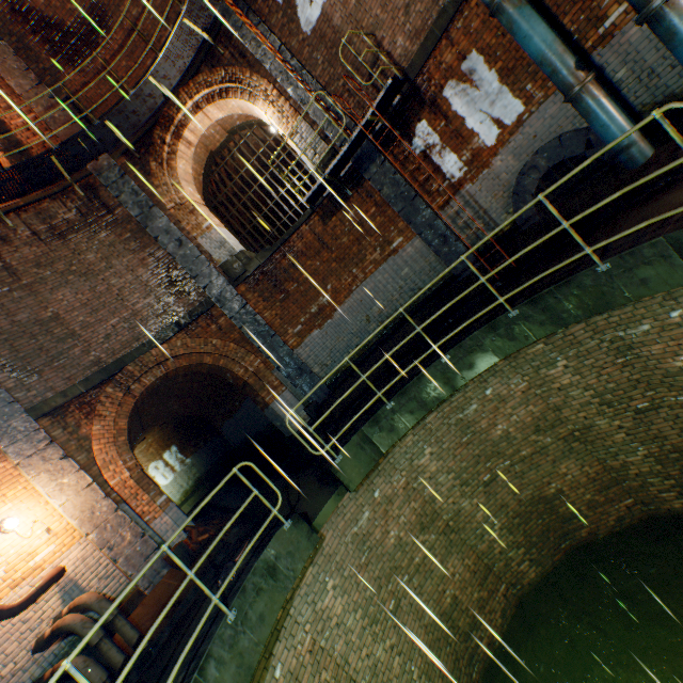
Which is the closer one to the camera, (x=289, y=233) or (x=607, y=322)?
(x=607, y=322)

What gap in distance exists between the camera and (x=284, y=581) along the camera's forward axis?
5.25m

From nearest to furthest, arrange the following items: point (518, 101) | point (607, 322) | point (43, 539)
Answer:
point (607, 322), point (43, 539), point (518, 101)

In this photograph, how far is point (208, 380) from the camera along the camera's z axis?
13102 millimetres

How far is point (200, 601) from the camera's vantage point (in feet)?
18.5

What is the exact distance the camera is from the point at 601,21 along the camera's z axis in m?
5.50

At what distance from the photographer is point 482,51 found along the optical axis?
6750mm

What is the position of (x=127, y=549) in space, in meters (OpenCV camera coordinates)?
(-4.29, 4.16, 6.84)

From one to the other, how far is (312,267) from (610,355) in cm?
733

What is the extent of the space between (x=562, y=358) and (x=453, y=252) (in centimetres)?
401

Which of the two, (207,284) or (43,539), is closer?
(43,539)

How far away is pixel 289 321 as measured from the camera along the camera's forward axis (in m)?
10.1

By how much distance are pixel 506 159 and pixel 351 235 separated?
13.5 ft

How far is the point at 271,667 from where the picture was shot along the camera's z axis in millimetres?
4766

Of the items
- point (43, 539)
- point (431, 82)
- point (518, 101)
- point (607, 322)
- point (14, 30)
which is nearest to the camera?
point (607, 322)

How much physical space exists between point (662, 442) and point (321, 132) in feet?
32.9

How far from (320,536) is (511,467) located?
13.5ft

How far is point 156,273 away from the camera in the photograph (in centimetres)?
963

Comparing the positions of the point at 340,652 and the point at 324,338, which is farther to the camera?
the point at 324,338

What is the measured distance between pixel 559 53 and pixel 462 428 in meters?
6.85

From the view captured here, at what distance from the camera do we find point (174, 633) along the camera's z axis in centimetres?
532

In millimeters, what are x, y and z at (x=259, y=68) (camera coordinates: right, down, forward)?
(-2172, -7255, 9086)

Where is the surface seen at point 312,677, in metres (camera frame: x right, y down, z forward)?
(-0.43, 4.94, 5.03)
